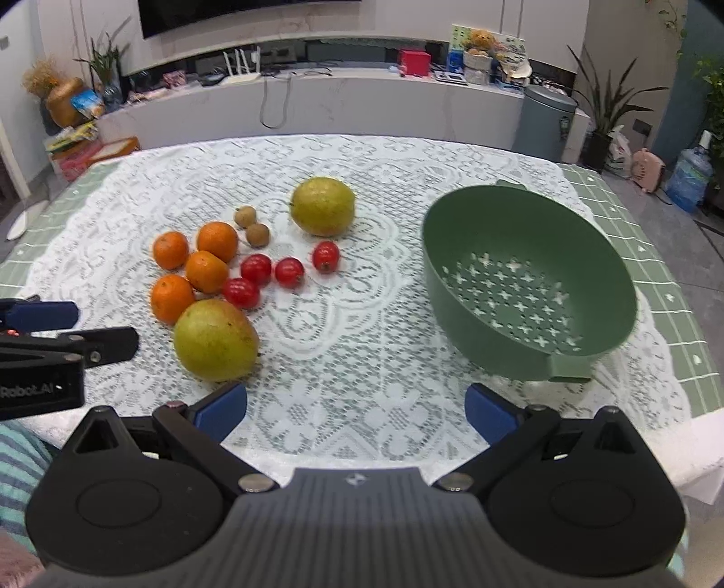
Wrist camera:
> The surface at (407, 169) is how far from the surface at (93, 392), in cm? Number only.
48.8
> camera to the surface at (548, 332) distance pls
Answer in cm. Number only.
28.5
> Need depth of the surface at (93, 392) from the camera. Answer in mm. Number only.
240
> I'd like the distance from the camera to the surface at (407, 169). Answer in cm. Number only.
47.3
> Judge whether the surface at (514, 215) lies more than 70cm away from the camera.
no
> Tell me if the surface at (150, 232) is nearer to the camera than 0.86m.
yes
